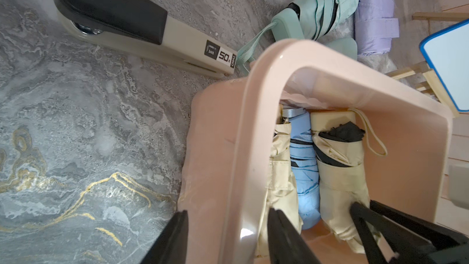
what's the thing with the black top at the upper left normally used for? it's normally used to fasten sheets of paper together with staples.
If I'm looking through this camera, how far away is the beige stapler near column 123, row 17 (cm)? 12.9
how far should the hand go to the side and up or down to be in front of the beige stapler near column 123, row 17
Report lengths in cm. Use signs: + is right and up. -6.9, 8.0
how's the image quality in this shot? a bit soft and low-res
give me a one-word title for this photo storage
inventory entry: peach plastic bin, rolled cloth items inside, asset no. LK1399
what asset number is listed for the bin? the bin's asset number is LK1399.
